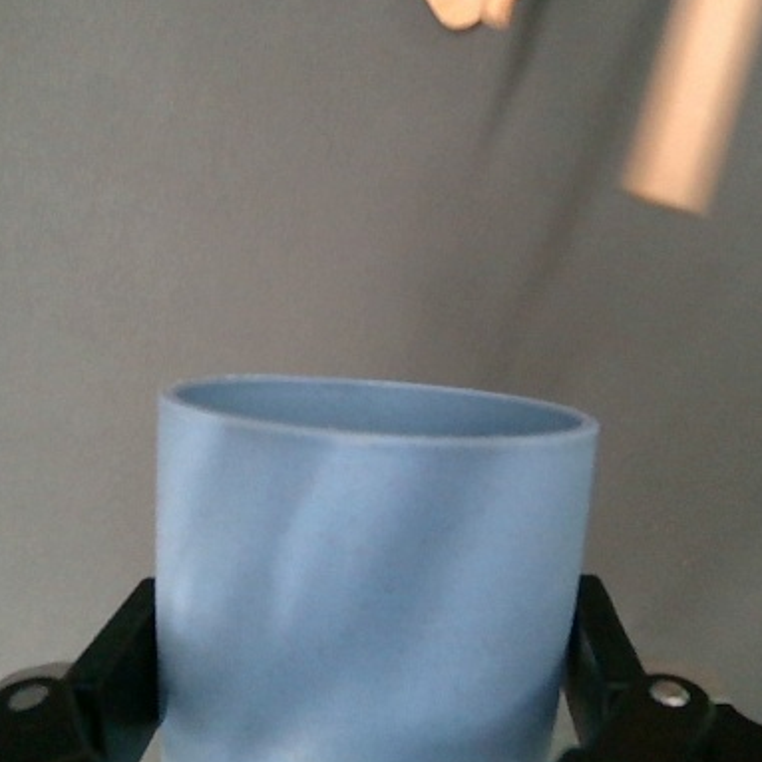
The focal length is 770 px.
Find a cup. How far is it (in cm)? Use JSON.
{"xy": [371, 540], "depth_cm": 10.7}
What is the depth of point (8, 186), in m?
0.442
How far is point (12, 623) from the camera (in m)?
0.631
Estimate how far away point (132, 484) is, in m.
0.560
